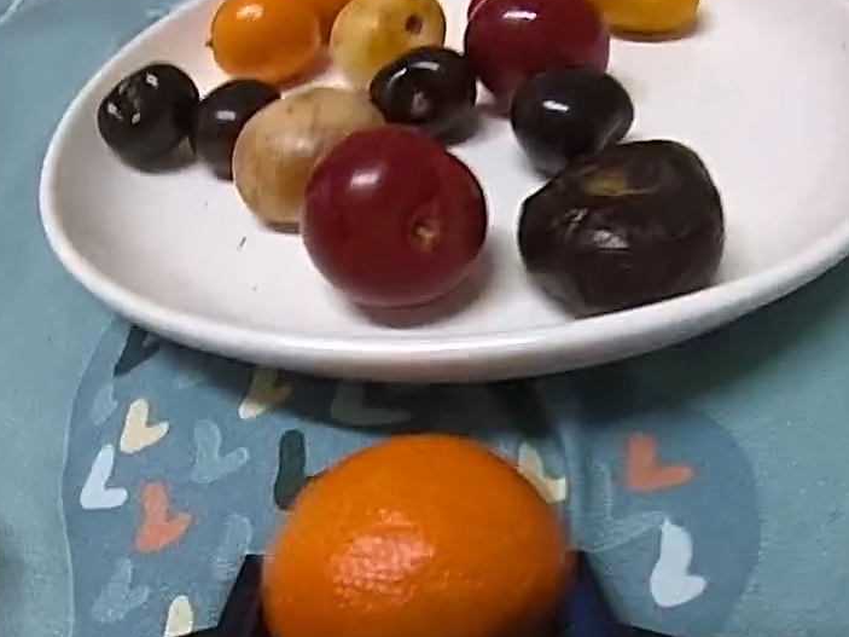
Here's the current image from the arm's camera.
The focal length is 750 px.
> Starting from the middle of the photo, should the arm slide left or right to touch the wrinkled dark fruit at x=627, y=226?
right
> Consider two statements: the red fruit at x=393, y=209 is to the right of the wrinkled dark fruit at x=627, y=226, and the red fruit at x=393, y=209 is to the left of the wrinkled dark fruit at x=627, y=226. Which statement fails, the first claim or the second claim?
the first claim
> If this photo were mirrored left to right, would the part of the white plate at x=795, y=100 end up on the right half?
no
